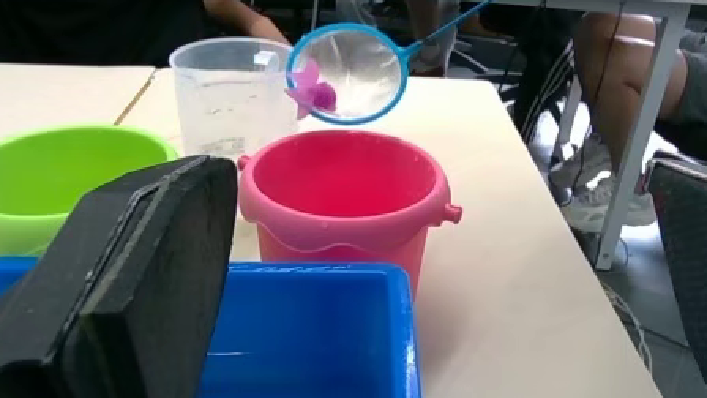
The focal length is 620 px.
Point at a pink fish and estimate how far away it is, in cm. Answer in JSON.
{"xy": [314, 95], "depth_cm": 42.4}
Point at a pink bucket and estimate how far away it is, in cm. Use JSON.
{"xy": [329, 196], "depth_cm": 38.3}
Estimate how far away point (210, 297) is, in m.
0.085
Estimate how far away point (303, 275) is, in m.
0.275
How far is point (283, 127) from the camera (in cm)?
42.9
